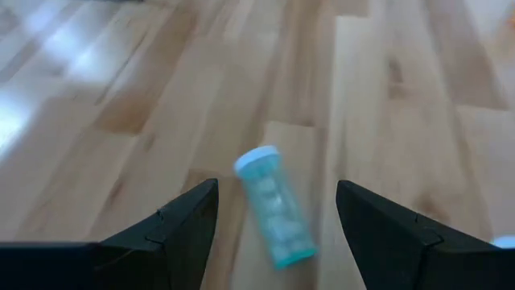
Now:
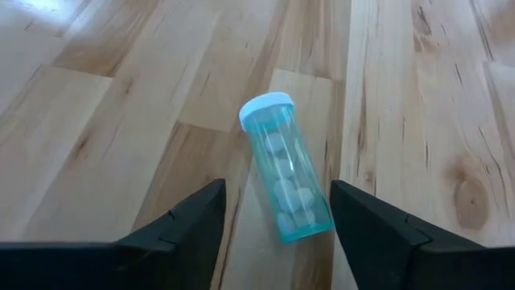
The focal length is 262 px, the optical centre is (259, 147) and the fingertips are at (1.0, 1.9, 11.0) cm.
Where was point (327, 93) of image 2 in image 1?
[312, 139]
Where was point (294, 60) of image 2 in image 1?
[285, 112]
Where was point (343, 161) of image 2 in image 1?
[326, 197]
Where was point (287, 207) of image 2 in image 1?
[279, 238]
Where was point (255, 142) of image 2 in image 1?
[250, 188]
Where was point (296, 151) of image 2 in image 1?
[285, 193]
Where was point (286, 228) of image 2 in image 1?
[279, 255]
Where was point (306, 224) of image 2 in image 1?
[296, 250]
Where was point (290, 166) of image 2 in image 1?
[281, 205]
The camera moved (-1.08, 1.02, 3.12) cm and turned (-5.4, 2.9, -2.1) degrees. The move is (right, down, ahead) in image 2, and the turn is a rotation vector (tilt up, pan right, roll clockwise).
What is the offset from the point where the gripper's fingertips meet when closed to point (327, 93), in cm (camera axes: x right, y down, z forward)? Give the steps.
In image 1: (312, 139)
Lens distortion: small
Without the rotation = (312, 139) rotated by (5.4, -2.9, 2.1) degrees = (299, 116)
Parallax in x = 299 - 327 = -28 px
Pixels from centre = 299 - 259 = 40 px
Depth = (focal length · move right - pixels from centre · move ahead) / parallax = (262 · (-1.08) - 40 · 3.12) / (-28) = (-282.96 - 124.8) / (-28) = -407.76 / (-28) = 14.6 cm
Right of the camera = (x - centre x) · depth / focal length = (327 - 259) · 14.6 / 262 = 3.8 cm
Down from the camera = (y - centre y) · depth / focal length = (93 - 147) · 14.6 / 262 = -3.0 cm
Offset = (right, down, depth) - fingertips = (3.8, -3.0, 14.6) - (1.0, 1.9, 11.0) = (2.8, -4.9, 3.6) cm
Would the fingertips close on that exact spot? no
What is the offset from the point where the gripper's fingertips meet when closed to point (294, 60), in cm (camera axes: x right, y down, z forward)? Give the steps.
In image 1: (285, 112)
Lens distortion: small
Without the rotation = (285, 112) rotated by (5.4, -2.9, 2.1) degrees = (274, 87)
Parallax in y = 87 - 60 = 27 px
Pixels from centre = 87 - 147 = -60 px
Depth = (focal length · move down - pixels from centre · move ahead) / parallax = (262 · 1.02 - (-60) · 3.12) / 27 = (267.24 - (-187.2)) / 27 = 454.44 / 27 = 16.8 cm
Right of the camera = (x - centre x) · depth / focal length = (294 - 259) · 16.8 / 262 = 2.2 cm
Down from the camera = (y - centre y) · depth / focal length = (60 - 147) · 16.8 / 262 = -5.6 cm
Offset = (right, down, depth) - fingertips = (2.2, -5.6, 16.8) - (1.0, 1.9, 11.0) = (1.2, -7.5, 5.8) cm
Would the fingertips close on that exact spot? no
